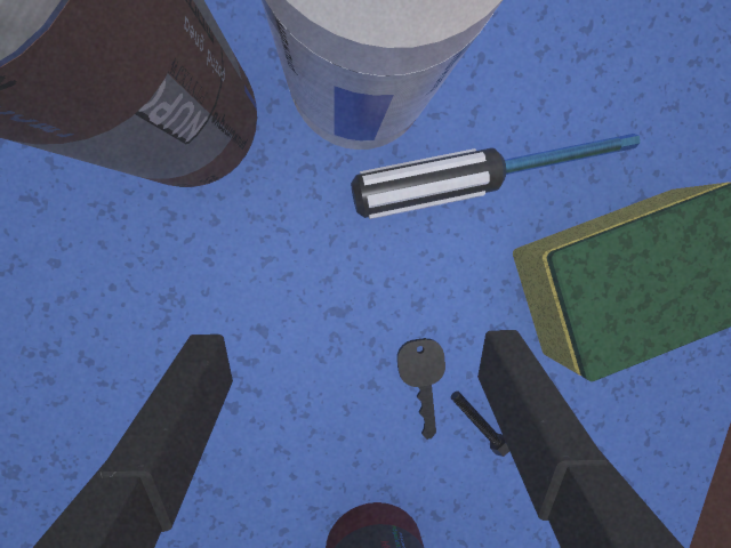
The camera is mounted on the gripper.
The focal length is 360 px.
viewer distance to the key at (x=423, y=376): 0.188m.
viewer distance to the screwdriver at (x=459, y=176): 0.160m.
viewer distance to the can at (x=126, y=87): 0.077m.
viewer distance to the bolt at (x=481, y=425): 0.189m.
